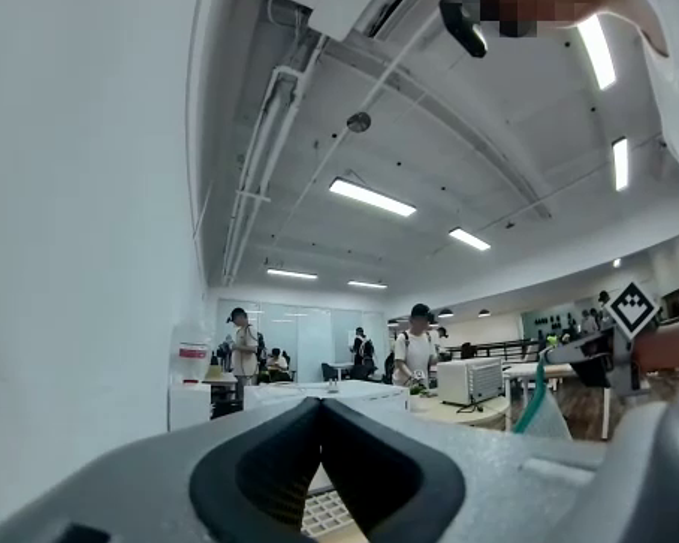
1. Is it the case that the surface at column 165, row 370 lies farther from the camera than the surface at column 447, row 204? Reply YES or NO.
NO
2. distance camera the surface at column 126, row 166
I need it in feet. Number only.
1.4
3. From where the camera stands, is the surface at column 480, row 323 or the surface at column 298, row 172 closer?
surface at column 298, row 172
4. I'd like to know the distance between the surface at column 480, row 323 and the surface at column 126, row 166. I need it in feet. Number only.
20.6
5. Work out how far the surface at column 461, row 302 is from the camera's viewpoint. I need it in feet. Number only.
16.6
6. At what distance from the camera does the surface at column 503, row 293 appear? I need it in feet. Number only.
14.5
